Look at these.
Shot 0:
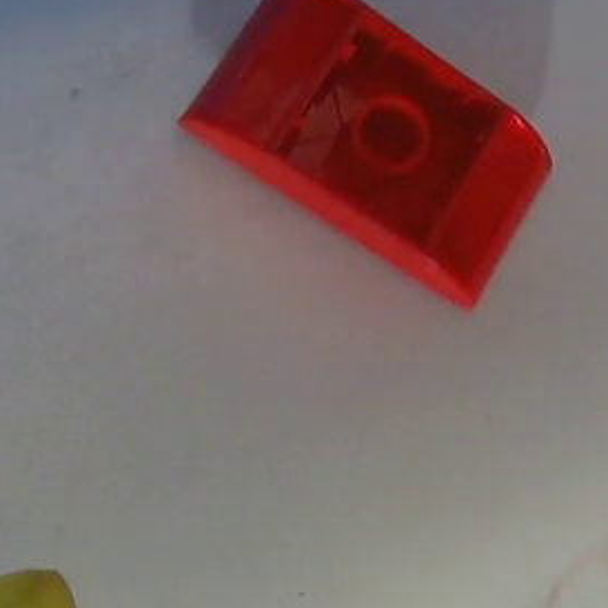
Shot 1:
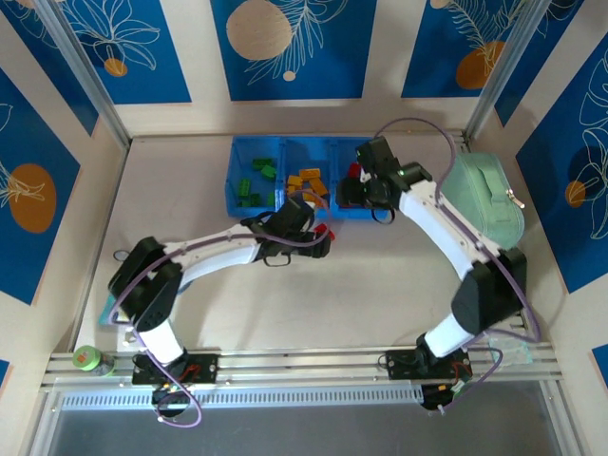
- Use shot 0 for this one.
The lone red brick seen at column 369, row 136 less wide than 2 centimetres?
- no
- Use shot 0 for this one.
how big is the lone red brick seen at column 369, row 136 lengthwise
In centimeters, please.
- 5.9 centimetres
